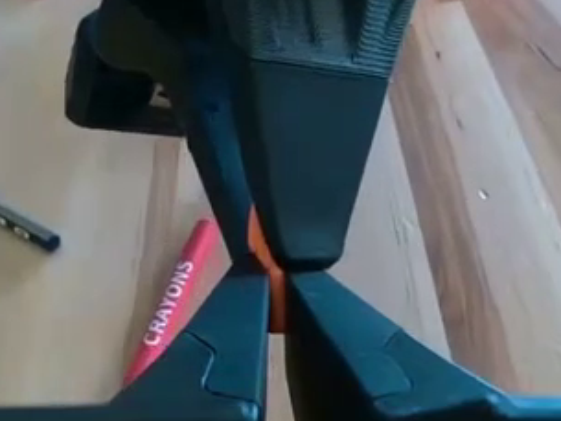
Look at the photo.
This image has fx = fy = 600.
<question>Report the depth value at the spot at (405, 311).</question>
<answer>18.6 cm</answer>
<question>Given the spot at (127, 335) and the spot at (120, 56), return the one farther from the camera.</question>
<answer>the spot at (127, 335)</answer>
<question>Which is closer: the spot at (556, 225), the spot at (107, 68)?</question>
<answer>the spot at (107, 68)</answer>
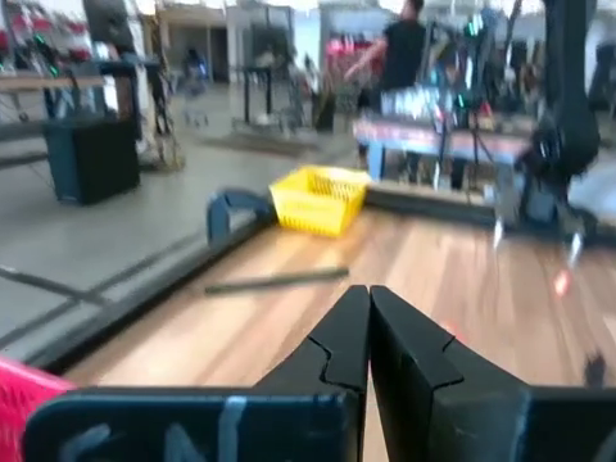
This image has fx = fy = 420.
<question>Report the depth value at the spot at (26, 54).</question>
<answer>337.8 cm</answer>
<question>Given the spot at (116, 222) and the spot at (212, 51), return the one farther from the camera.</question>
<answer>the spot at (212, 51)</answer>
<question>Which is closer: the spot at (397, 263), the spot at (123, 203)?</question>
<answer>the spot at (397, 263)</answer>
